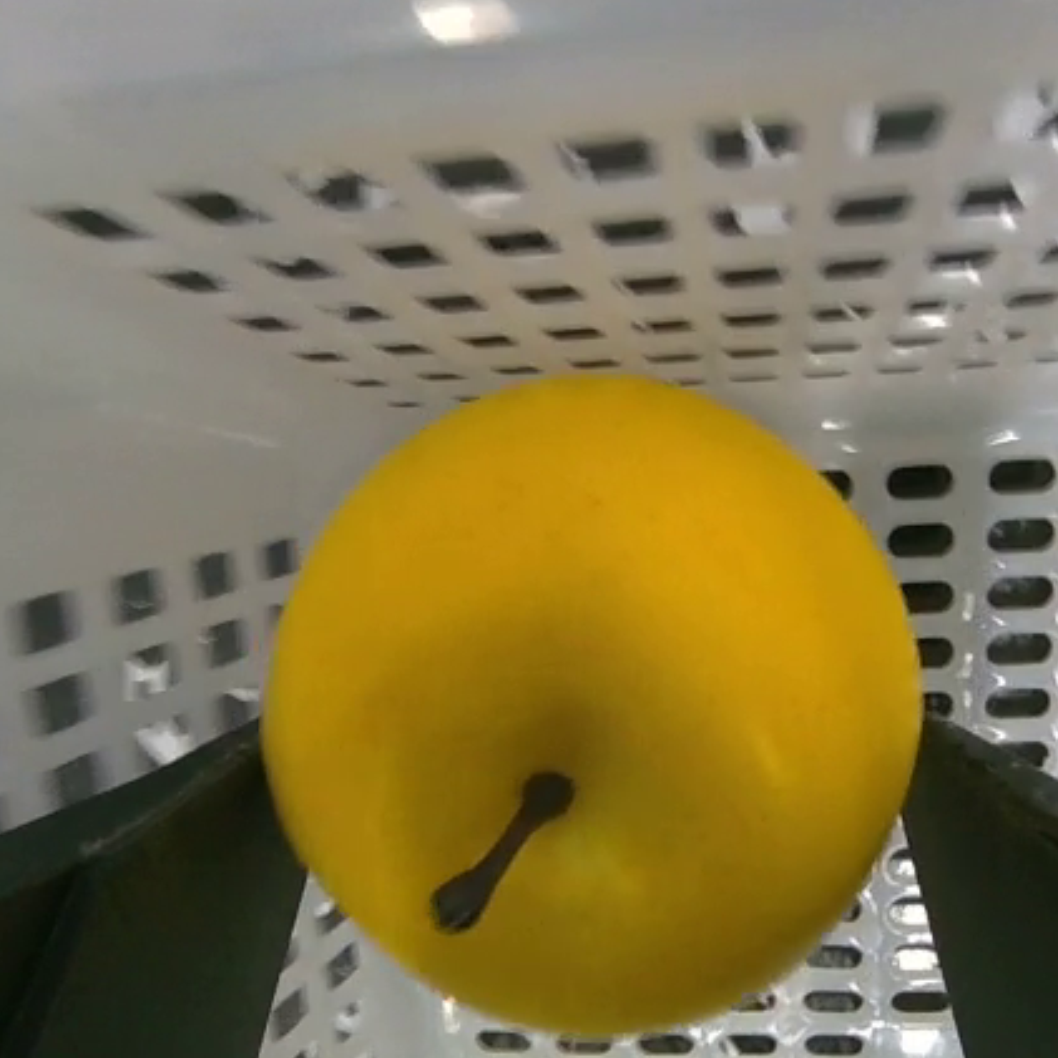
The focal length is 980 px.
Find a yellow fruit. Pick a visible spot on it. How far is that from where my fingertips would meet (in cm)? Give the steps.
Where the fingertips would meet: pixel (611, 727), depth ≈ 14.9 cm
Yellow fruit: pixel (589, 589), depth ≈ 10.1 cm
Ahead = object depth - fingertip depth = 10.1 - 14.9 = -4.8 cm
Right of the fingertips ≈ -0.2 cm
Down from the fingertips ≈ -2.0 cm
Distance = √(ahead² + right² + down²) = √((-4.8)² + (-0.2)² + (-2.0)²) = 5.2 cm
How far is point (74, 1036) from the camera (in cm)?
8.1
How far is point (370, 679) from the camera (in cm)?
10.6
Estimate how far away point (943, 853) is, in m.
0.124
